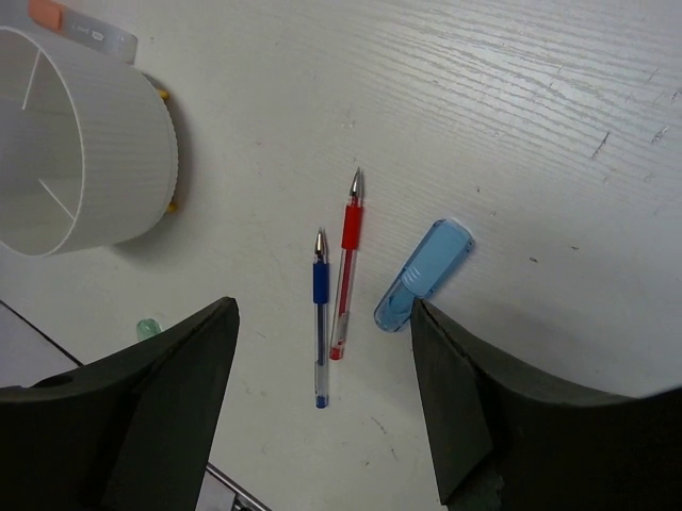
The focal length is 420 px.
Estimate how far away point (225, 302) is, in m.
0.139
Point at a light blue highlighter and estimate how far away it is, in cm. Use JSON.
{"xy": [445, 245], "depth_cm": 25.0}
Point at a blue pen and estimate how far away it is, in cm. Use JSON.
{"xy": [321, 266], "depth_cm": 29.5}
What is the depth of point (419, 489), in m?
0.304
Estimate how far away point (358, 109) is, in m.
0.269
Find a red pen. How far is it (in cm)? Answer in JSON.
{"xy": [354, 210], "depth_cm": 27.6}
